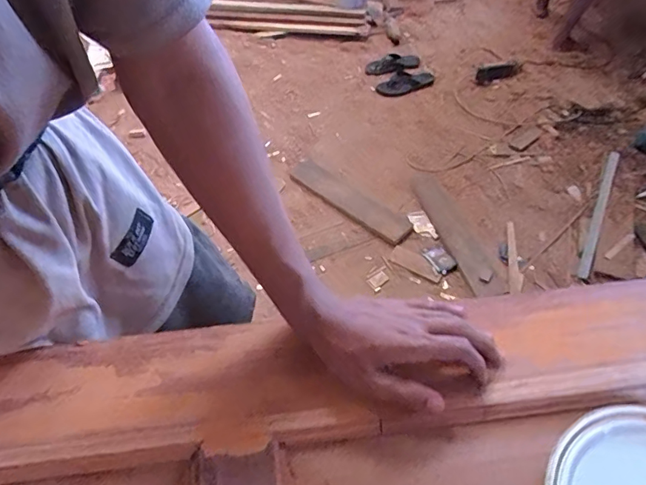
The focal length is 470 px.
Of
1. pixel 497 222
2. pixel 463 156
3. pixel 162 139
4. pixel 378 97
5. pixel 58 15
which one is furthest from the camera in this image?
pixel 378 97

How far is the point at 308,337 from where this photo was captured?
0.40 meters

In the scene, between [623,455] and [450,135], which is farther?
[450,135]

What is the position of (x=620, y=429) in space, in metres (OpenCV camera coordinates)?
(0.240, 0.151, 0.387)

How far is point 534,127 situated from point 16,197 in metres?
2.25

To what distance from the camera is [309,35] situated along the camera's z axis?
2738 millimetres

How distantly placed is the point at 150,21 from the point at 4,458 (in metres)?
0.35

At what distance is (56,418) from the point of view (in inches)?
15.14

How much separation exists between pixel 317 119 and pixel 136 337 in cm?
188.2

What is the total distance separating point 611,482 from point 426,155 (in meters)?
1.69

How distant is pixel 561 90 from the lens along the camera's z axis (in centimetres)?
233.6

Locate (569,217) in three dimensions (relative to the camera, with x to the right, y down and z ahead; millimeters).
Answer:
(909, -93, 1767)

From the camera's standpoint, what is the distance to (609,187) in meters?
1.98

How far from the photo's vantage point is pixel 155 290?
1.794ft

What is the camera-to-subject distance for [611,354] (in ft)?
1.41

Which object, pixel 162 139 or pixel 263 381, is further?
pixel 263 381

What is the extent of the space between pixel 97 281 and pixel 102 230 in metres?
0.06

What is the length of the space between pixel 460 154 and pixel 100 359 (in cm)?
183.3

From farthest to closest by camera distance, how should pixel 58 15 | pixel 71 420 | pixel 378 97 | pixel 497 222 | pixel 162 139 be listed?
pixel 378 97, pixel 497 222, pixel 71 420, pixel 162 139, pixel 58 15

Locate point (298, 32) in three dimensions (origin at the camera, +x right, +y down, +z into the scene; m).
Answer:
(-0.142, -1.207, 2.708)

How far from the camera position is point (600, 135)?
6.868 feet

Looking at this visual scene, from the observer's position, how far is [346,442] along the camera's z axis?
38.8 cm
